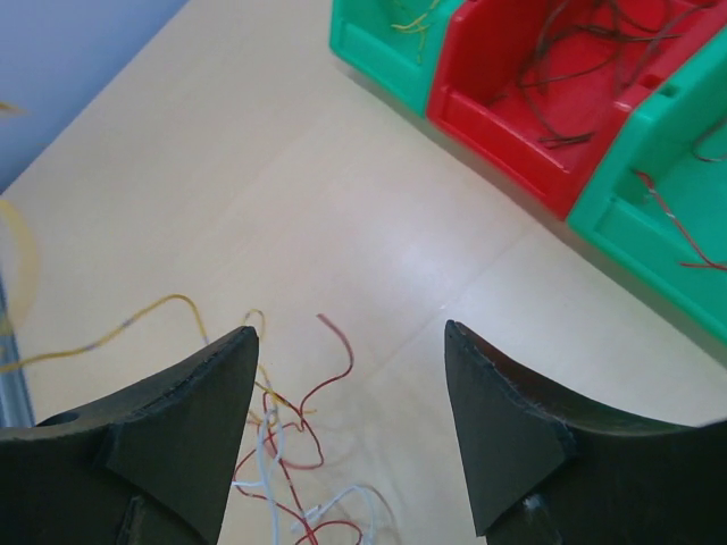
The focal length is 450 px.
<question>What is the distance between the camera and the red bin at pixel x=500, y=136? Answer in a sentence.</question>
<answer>The estimated depth of the red bin at pixel x=500, y=136 from the camera is 26.3 cm.</answer>
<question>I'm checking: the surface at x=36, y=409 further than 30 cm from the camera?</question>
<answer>yep</answer>
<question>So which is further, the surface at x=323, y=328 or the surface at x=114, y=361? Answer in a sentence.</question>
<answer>Of the surface at x=323, y=328 and the surface at x=114, y=361, the one farther from the camera is the surface at x=114, y=361.</answer>
